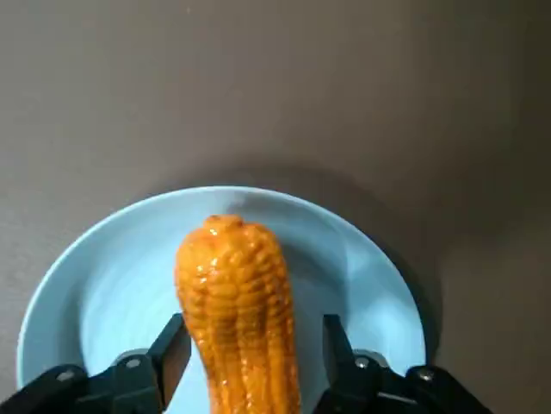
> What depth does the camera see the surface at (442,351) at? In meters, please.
Approximately 0.181 m.
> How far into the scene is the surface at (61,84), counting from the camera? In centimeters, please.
Approximately 14.0 cm.
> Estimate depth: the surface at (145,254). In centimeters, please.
Approximately 15.7 cm.
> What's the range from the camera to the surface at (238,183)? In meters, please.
Approximately 0.153 m.
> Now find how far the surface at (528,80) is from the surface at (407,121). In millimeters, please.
Approximately 58 mm.
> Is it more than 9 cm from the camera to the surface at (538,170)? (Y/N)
Y.
